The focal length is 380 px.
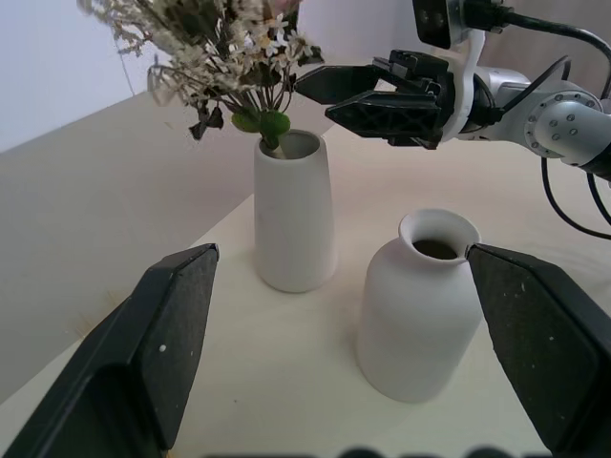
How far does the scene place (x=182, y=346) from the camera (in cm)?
7.5

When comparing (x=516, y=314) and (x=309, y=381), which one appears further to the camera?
(x=309, y=381)

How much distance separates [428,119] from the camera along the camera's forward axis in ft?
0.83

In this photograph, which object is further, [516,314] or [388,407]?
[388,407]

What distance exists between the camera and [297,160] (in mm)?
291

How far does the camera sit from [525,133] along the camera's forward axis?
30.6cm

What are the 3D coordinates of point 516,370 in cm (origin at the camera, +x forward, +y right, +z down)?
(8.1, 4.6, 3.0)

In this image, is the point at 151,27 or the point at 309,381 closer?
the point at 151,27

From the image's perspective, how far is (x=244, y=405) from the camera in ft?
0.93

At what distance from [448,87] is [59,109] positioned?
0.64 metres

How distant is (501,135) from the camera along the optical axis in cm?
31.8

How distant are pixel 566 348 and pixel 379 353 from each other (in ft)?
0.69

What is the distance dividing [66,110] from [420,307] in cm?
67.7

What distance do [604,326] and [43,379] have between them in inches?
14.96

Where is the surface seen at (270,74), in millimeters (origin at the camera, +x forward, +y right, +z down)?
(259, -25, -109)

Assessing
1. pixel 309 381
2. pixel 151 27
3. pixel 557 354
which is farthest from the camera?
pixel 309 381

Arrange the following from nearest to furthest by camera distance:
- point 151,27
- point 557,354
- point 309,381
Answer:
1. point 557,354
2. point 151,27
3. point 309,381

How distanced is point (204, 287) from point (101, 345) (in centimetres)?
3.4

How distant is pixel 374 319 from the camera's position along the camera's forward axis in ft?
0.81

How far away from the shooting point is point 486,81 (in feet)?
0.95

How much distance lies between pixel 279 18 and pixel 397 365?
0.821 feet

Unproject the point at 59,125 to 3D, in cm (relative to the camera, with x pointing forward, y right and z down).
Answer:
(63.1, -42.2, -18.2)

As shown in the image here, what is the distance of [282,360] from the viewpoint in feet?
1.02
